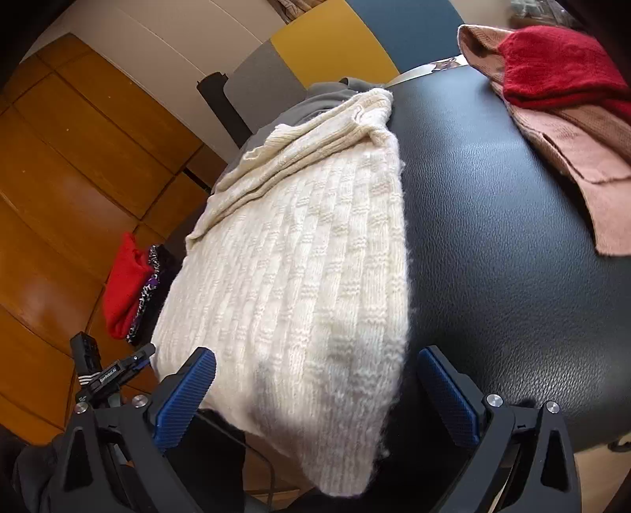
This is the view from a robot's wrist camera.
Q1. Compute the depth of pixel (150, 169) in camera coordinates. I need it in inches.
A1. 41.1

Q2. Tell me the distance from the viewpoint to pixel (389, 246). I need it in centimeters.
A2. 15.9

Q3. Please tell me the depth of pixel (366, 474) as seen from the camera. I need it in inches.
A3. 3.6

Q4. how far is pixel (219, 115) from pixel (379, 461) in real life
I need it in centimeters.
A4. 146.8

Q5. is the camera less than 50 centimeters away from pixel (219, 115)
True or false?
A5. false

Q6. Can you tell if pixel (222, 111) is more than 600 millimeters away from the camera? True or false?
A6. true

